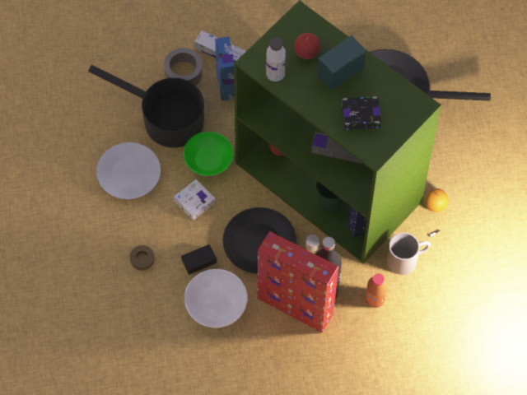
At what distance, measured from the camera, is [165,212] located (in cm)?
469.1

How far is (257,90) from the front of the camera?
451.4cm

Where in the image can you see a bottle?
(376, 290)

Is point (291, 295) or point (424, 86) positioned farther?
point (424, 86)

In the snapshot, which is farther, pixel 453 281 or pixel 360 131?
pixel 453 281

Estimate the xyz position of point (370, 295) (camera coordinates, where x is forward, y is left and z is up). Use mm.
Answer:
(4518, -276, -255)

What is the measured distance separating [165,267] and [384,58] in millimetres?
873

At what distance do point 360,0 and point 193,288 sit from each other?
1025 mm

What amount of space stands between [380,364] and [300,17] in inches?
36.12

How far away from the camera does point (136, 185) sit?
185.94 inches

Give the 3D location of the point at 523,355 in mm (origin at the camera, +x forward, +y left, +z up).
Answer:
(4515, -673, -409)

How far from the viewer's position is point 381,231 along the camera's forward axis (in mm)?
4561

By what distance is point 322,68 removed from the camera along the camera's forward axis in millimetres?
4220

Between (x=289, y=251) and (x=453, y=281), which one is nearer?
(x=289, y=251)

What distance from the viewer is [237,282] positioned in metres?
4.560

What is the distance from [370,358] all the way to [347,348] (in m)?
0.067

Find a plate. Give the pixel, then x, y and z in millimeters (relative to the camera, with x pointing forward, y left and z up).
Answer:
(252, 234), at (4659, 30, -100)

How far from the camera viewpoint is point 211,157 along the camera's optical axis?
15.628 feet

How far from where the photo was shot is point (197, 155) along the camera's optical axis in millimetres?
4765
